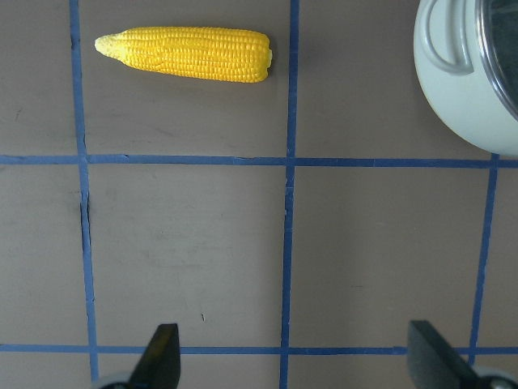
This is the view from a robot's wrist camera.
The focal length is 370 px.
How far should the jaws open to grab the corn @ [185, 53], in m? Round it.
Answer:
Maybe 0.05 m.
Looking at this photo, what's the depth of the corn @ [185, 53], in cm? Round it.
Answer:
Approximately 37 cm.
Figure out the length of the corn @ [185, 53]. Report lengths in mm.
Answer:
It measures roughly 185 mm.
